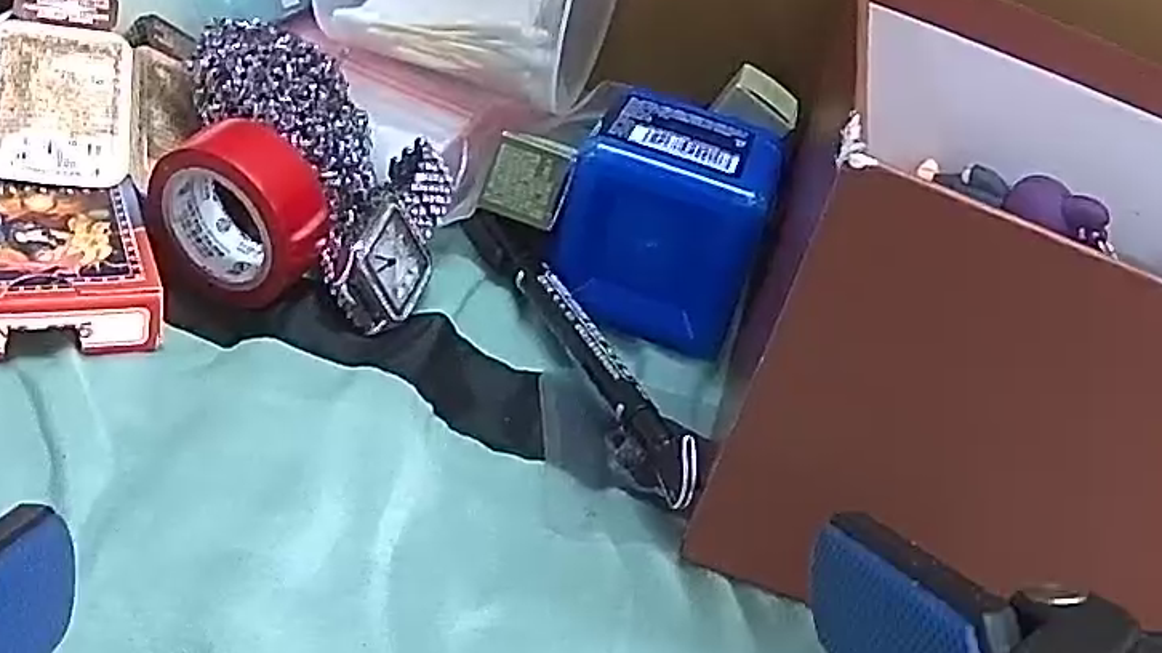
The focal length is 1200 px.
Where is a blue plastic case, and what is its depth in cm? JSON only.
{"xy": [673, 188], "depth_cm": 31.2}
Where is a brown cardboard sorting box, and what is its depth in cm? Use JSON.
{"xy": [1028, 405], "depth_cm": 21.4}
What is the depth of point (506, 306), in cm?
32.8
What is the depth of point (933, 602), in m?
0.103
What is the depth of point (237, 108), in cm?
32.6
